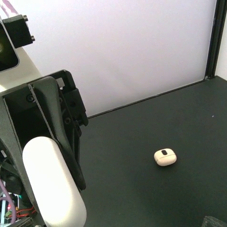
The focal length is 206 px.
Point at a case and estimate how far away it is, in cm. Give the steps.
Location: (51, 184)
Edges: (33, 191), (71, 177)
Size in the image = sqrt((71 - 33)**2 + (191 - 177)**2) = 40 px
Physical size ~ 2.3 cm
Depth = focal length * physical size / size in the image = 206 * 2.3 / 40 = 11.8 cm
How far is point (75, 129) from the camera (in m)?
0.20
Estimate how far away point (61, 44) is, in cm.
63.2
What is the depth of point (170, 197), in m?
0.46
